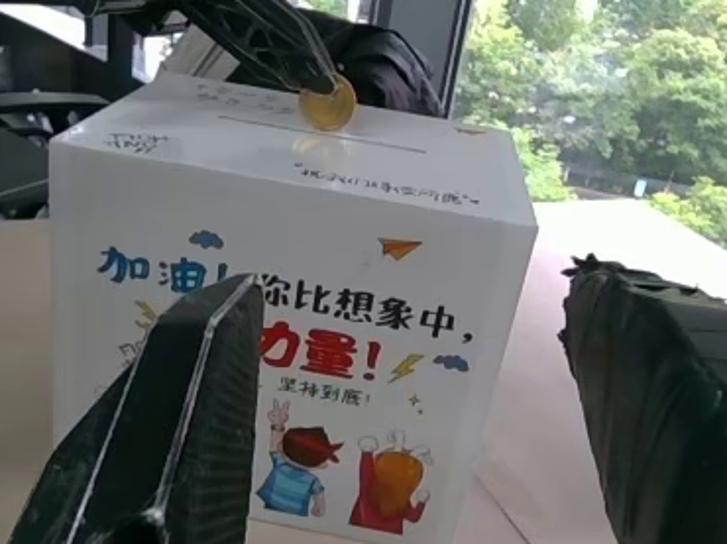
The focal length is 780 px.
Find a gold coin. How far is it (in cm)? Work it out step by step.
Pixel: (327, 110)
Endpoints: (305, 116), (355, 93)
Apparent size = √((355 − 305)² + (116 − 93)²) = 55 px
Actual size ≈ 2.3 cm
Distance = focal length × actual size / apparent size = 780 × 2.3 / 55 = 32.6 cm
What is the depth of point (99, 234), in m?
0.288
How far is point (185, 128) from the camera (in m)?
0.300
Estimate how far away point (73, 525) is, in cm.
6.1
